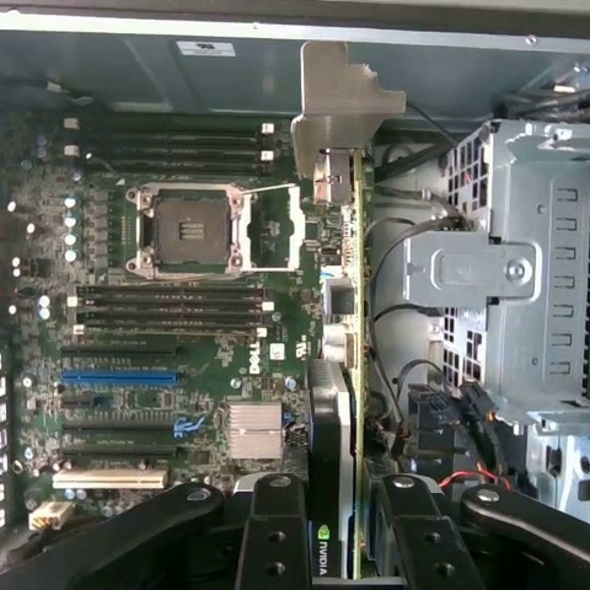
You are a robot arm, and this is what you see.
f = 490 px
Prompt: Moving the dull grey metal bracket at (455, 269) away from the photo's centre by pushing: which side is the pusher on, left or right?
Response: left

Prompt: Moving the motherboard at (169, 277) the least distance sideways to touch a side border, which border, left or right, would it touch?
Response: left

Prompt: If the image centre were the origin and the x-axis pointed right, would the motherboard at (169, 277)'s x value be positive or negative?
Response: negative

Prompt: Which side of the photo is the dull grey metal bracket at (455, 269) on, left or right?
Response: right

